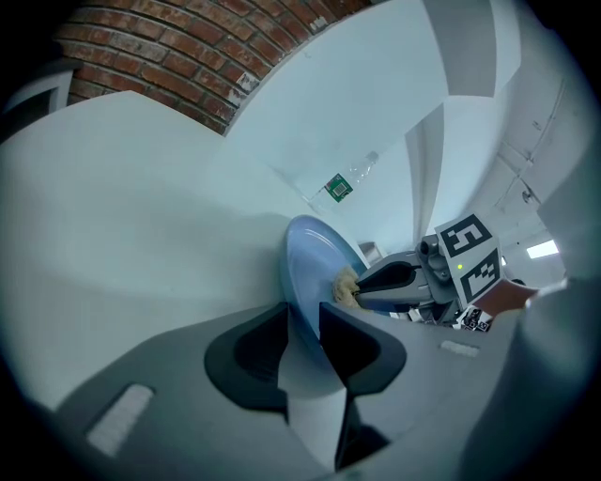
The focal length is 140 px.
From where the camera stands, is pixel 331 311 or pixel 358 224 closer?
pixel 331 311

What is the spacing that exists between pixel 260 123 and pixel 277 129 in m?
0.04

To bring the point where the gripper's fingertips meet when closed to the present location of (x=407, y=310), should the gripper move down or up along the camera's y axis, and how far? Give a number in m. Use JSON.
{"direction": "down", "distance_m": 0.043}

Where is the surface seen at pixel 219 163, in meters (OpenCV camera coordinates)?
(-0.134, -0.118, 0.194)

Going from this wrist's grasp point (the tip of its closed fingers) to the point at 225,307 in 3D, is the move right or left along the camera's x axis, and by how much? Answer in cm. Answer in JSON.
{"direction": "left", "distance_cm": 6.4}

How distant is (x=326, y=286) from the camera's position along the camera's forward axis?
185 millimetres

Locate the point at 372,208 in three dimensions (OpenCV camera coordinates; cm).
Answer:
(56.3, -23.8, 106.9)

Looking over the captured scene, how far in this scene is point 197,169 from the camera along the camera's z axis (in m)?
0.15

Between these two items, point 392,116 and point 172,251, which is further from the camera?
point 392,116

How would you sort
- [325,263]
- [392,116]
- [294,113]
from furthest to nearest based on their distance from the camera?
[392,116] > [294,113] > [325,263]

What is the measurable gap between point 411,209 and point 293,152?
1595 millimetres

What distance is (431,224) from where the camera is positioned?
1651 millimetres

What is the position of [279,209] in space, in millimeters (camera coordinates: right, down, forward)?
(-42, -50, 250)

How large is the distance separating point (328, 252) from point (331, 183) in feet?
0.72

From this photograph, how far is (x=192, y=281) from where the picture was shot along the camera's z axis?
8.3 cm

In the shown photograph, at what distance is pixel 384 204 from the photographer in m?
1.08

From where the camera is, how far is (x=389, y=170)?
2.597ft

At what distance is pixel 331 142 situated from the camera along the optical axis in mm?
359

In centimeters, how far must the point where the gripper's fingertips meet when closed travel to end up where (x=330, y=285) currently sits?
8.9

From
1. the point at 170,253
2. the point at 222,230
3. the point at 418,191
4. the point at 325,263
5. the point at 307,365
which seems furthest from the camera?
the point at 418,191

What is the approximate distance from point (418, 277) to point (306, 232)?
165 mm

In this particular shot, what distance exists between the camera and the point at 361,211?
1064 mm

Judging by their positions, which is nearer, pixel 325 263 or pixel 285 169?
pixel 325 263

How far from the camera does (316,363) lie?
12.2 centimetres

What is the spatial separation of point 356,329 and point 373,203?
1.14m

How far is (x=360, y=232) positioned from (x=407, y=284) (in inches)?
50.00

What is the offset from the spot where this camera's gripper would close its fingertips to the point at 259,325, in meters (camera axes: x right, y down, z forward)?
(-0.030, -0.007, -0.044)
